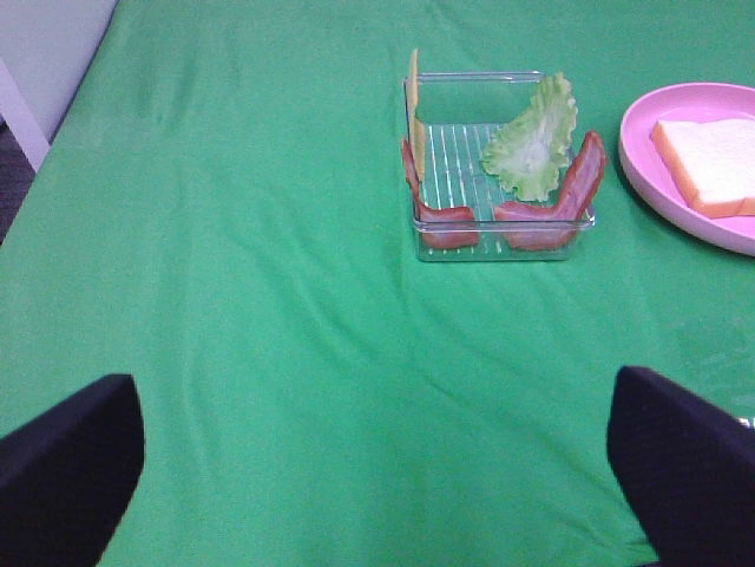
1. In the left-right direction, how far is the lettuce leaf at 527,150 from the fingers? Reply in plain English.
Measured left/right from the fingertips, the lettuce leaf at 527,150 sits 14.3 cm to the right.
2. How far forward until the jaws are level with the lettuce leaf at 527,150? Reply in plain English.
Ignoring sideways offset, the lettuce leaf at 527,150 is ahead of the fingertips along the gripper's pointing direction by 42.0 cm.
